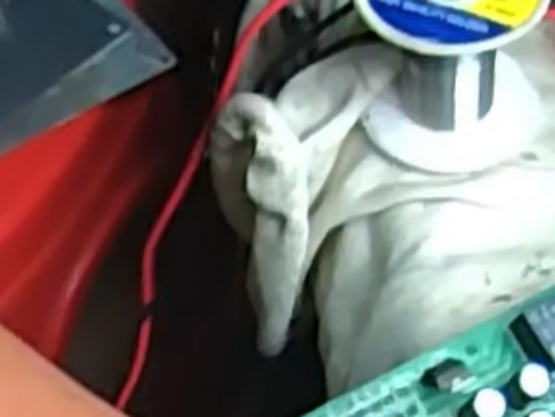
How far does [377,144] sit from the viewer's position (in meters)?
0.444

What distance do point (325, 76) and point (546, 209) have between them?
0.327 ft

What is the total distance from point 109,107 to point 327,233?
0.891ft

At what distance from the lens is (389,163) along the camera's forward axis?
44.2 centimetres

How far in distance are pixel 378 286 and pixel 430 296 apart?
1.03 inches

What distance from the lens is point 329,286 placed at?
0.460 m

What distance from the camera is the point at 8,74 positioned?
2.103 ft

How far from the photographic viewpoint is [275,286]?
0.480 metres

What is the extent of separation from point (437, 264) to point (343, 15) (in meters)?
0.127

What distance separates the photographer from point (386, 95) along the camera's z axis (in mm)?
446

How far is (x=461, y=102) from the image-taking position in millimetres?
439

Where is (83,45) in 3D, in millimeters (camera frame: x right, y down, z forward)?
(-102, -86, 650)

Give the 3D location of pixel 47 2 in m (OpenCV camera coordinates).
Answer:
(-0.124, -0.111, 0.665)

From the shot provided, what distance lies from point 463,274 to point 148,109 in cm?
37.7

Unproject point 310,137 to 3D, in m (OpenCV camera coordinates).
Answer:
(0.012, -0.026, 0.446)

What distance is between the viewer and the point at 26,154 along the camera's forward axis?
69.2cm

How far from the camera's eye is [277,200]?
1.460ft

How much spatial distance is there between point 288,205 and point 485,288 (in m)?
0.082
